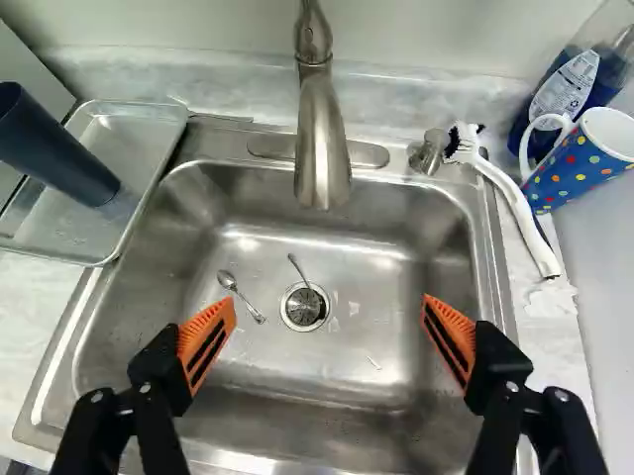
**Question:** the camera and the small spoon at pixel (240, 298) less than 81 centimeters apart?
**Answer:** Yep.

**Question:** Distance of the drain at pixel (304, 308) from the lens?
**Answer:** 54 centimeters.

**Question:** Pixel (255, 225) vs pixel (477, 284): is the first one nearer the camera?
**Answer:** Nope.

